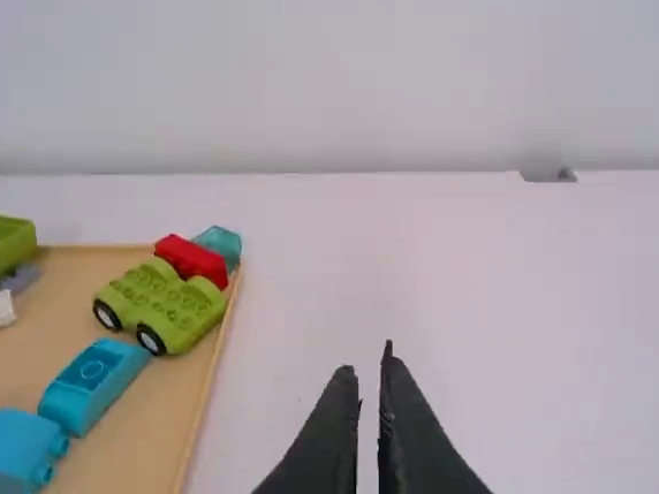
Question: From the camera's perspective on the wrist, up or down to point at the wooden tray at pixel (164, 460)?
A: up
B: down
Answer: B

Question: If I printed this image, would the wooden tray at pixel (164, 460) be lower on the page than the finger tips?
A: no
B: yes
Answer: B

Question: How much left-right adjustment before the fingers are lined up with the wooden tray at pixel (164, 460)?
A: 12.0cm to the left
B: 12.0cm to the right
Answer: A

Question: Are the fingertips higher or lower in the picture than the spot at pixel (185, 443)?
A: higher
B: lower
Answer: A

